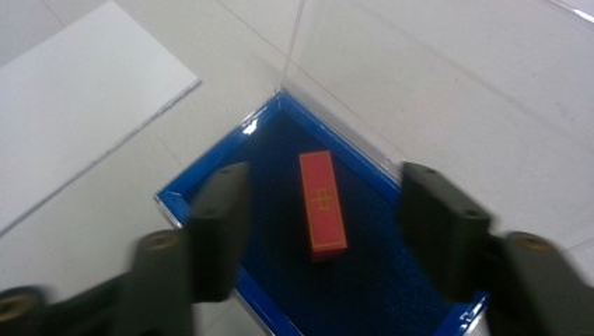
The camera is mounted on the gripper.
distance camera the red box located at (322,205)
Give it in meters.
Looks like 0.116 meters.
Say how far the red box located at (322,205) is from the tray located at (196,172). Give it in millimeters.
Approximately 65 millimeters.
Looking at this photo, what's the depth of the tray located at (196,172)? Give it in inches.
5.7 inches from the camera.
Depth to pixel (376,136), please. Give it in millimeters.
167 millimeters.
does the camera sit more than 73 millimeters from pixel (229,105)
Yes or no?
Yes
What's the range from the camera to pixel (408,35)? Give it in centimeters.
Roughly 19.3 centimeters.
